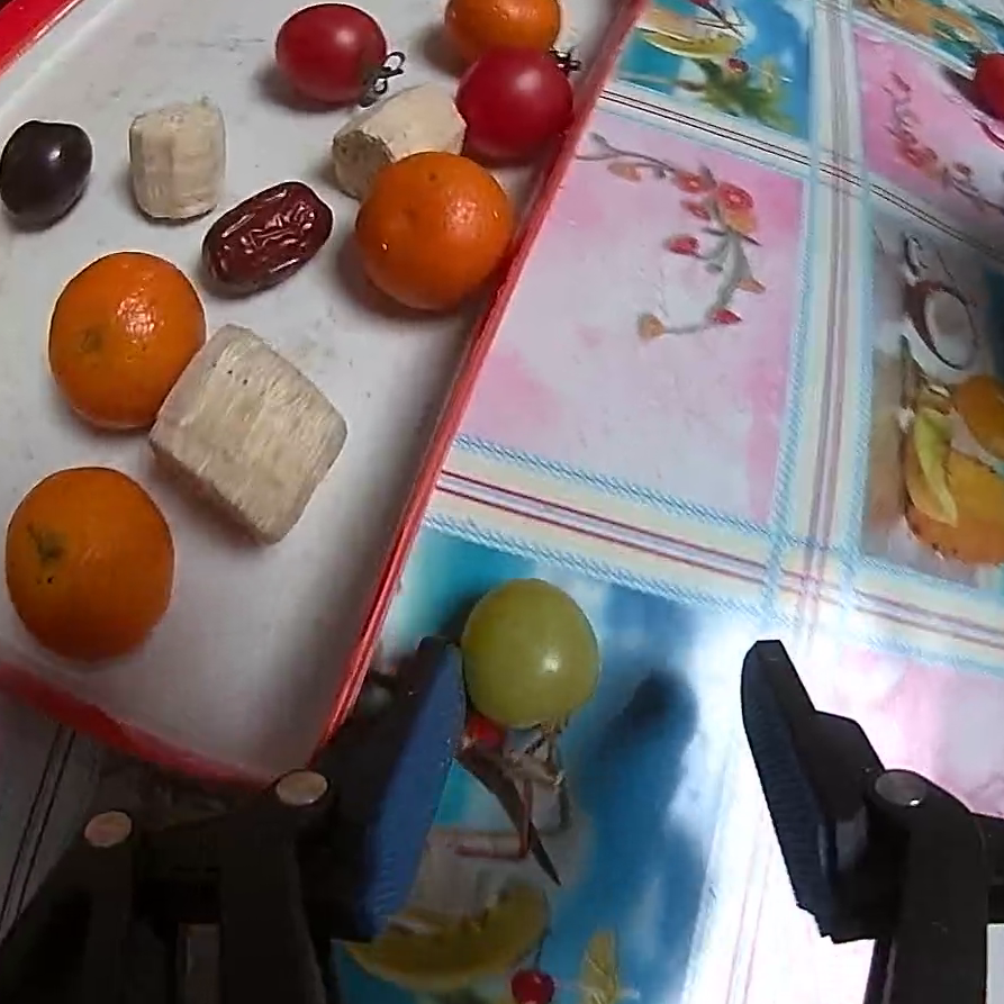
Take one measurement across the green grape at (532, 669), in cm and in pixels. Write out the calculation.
Real size ≈ 2.6 cm
Edges: (514, 580), (543, 722)
Size in pixels = √((543 - 514)² + (722 - 580)²) = 145 px
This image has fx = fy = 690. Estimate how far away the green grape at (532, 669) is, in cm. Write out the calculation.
Distance = focal length × real size / size in pixels = 690 × 2.6 / 145 = 12.4 cm
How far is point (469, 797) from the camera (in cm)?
12.3
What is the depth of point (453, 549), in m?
0.141
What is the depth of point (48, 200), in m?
0.123
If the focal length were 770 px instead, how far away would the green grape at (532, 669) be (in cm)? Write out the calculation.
Distance = focal length × real size / size in pixels = 770 × 2.6 / 145 = 13.8 cm
